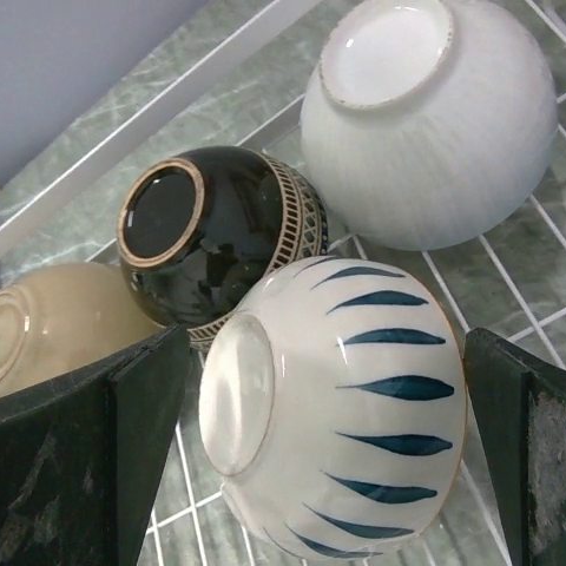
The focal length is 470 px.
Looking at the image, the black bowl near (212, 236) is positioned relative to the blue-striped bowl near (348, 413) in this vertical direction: up.
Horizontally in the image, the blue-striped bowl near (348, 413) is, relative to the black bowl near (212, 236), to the right.
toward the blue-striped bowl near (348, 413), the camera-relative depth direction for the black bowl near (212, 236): closer
